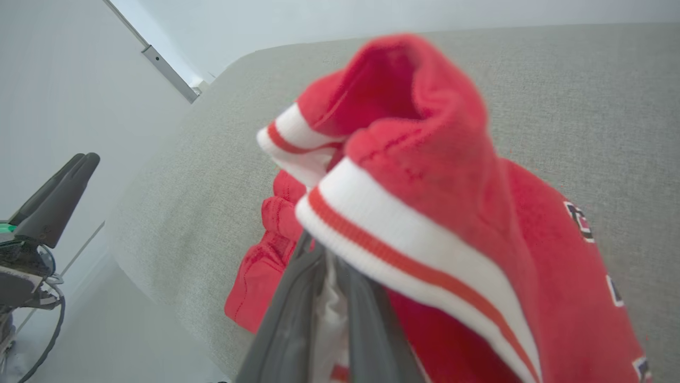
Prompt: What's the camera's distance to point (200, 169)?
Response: ~379 millimeters

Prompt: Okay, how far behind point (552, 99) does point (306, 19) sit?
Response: ~386 millimeters

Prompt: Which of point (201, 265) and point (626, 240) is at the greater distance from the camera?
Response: point (201, 265)

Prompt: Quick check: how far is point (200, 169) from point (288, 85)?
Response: ~184 millimeters

